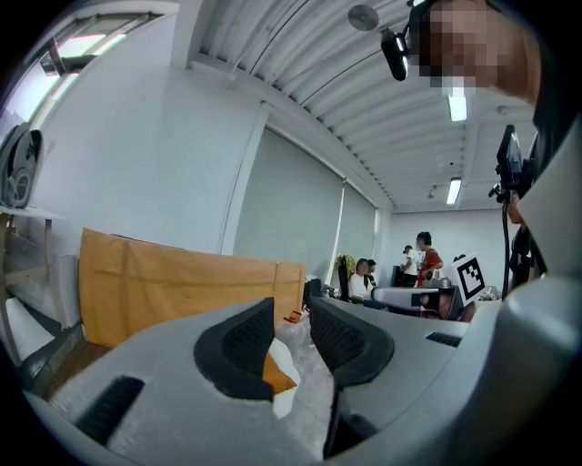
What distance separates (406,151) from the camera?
164.8cm

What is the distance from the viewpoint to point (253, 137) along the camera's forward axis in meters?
1.178

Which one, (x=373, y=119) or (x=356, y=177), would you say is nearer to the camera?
(x=373, y=119)

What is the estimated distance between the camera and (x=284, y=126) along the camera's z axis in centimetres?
149.5

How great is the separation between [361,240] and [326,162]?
1.803 m

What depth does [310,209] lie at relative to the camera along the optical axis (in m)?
1.891

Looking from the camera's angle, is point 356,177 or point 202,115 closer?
point 202,115

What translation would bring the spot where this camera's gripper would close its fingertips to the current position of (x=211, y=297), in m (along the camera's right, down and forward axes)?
(-0.613, 0.466, 0.809)

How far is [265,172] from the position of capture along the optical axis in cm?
147.5

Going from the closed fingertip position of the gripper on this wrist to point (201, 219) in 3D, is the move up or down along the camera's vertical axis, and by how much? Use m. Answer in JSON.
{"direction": "up", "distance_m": 0.134}

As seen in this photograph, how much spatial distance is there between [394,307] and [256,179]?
4.968ft

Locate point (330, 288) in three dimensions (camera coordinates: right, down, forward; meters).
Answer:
(0.644, 0.930, 2.025)

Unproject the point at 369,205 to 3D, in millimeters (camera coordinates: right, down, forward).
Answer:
(1944, -606, 3045)

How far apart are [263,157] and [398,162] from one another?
2.337 metres

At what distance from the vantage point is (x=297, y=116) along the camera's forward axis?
139.7cm

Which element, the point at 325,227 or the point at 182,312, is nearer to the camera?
the point at 182,312

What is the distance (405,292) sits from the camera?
0.148 metres

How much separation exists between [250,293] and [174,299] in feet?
1.999

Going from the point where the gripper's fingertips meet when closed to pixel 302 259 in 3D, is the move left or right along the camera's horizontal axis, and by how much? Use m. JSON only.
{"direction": "right", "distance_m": 0.161}

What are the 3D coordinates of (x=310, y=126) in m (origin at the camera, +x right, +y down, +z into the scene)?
(0.269, -1.331, 1.520)

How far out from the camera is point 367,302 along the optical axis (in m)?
1.471

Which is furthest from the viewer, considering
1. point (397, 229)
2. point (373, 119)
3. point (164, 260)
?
point (397, 229)

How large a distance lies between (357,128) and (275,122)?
114.9cm

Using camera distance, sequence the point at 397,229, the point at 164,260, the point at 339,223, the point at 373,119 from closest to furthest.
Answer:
1. the point at 164,260
2. the point at 373,119
3. the point at 339,223
4. the point at 397,229

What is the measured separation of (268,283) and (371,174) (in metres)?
2.831

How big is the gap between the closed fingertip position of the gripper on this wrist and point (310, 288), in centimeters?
179.0

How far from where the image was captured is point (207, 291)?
2.974 ft
